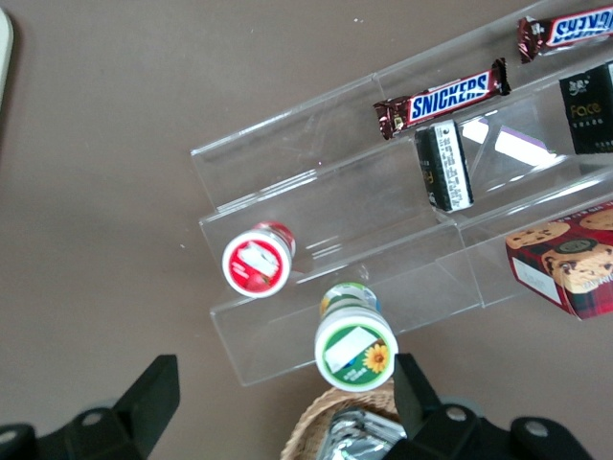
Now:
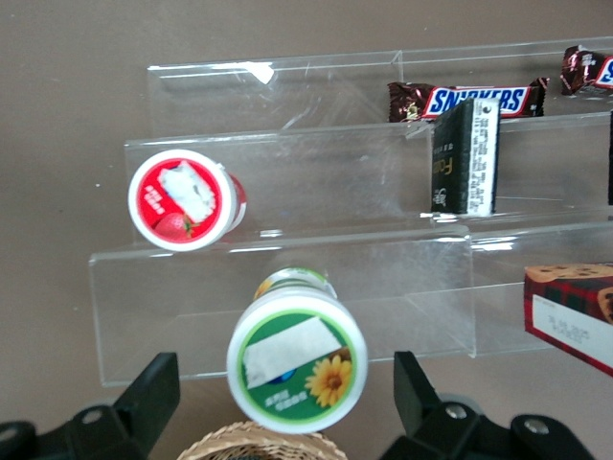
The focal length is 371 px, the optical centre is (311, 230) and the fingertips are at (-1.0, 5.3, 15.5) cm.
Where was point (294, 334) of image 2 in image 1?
[348, 339]
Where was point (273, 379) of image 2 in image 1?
[344, 365]
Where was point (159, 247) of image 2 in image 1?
[252, 297]
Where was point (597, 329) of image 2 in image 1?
[546, 280]
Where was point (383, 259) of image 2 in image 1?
[399, 260]
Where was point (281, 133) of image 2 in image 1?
[305, 180]
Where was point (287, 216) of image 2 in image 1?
[328, 237]
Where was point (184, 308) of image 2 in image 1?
[276, 324]
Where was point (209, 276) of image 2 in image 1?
[286, 302]
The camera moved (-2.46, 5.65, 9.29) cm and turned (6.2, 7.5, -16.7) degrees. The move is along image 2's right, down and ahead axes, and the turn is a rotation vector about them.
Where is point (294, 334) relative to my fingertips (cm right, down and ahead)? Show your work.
Same point in image 1: (348, 339)
Lens distortion: small
With the camera's turn undone = (348, 339) rotated by (-6.2, -7.5, 16.7) degrees = (260, 383)
Disparity in y = 383 - 334 = 49 px
Pixels from centre = 383 - 230 = 153 px
Depth = (focal length · move down - pixels from centre · move ahead) / disparity = (371 · 5.65 - 153 · 9.29) / 49 = (2096.15 - 1421.37) / 49 = 674.78 / 49 = 13.8 cm
Right of the camera = (x - centre x) · depth / focal length = (294 - 311) · 13.8 / 371 = -0.6 cm
Down from the camera = (y - centre y) · depth / focal length = (334 - 230) · 13.8 / 371 = 3.9 cm
From the fingertips = (right, down, depth) - fingertips = (-0.6, 3.9, 13.8) - (-1.0, 5.3, 15.5) = (0.4, -1.4, -1.7) cm
Between the fingers? maybe
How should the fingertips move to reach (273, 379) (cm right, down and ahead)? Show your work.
Same point in image 1: (344, 365)
Lens distortion: small
With the camera's turn undone = (344, 365) rotated by (-6.2, -7.5, 16.7) degrees = (248, 410)
Disparity in y = 410 - 379 = 31 px
Pixels from centre = 410 - 230 = 180 px
Depth = (focal length · move down - pixels from centre · move ahead) / disparity = (371 · 5.65 - 180 · 9.29) / 31 = (2096.15 - 1672.2) / 31 = 423.95 / 31 = 13.7 cm
Right of the camera = (x - centre x) · depth / focal length = (273 - 311) · 13.7 / 371 = -1.4 cm
Down from the camera = (y - centre y) · depth / focal length = (379 - 230) · 13.7 / 371 = 5.5 cm
From the fingertips = (right, down, depth) - fingertips = (-1.4, 5.5, 13.7) - (-1.0, 5.3, 15.5) = (-0.4, 0.2, -1.8) cm
Between the fingers? yes
